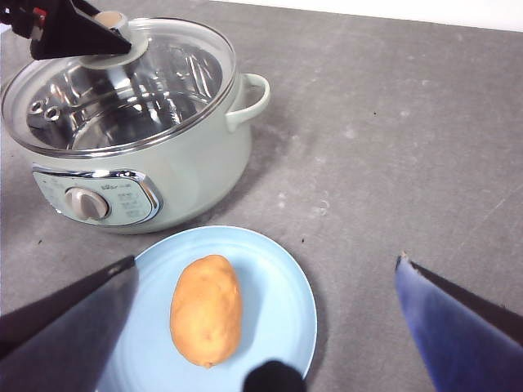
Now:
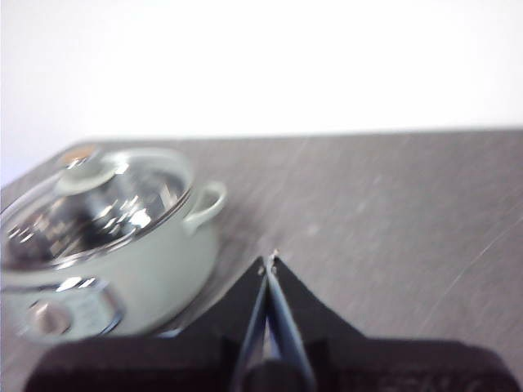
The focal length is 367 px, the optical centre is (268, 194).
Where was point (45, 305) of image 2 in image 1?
[80, 192]
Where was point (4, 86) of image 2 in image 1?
out of view
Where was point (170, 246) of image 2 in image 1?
[211, 142]
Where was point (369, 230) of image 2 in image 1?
[412, 141]
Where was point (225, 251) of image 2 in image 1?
[255, 146]
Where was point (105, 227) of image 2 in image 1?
[127, 105]
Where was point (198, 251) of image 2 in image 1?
[236, 147]
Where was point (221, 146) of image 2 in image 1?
[246, 16]
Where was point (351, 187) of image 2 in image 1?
[395, 87]
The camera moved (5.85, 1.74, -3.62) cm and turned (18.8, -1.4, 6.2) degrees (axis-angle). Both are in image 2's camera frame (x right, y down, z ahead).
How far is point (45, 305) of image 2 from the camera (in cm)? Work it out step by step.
Same point in image 1: (80, 192)
Lens distortion: small
Without the rotation = (80, 192) rotated by (-18.8, 1.4, -6.2) degrees = (87, 337)
Parallax in x = 87 - 45 = 42 px
Pixels from centre = 87 - 268 = -181 px
Depth = (focal length * move right - pixels from centre * move ahead) / parallax = (367 * 5.85 - (-181) * (-3.62)) / 42 = (2146.95 - 655.22) / 42 = 1491.73 / 42 = 35.5 cm
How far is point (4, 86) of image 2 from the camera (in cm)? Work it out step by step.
Same point in image 1: out of view, so can't triangulate
Estimated depth ~ 100.3 cm
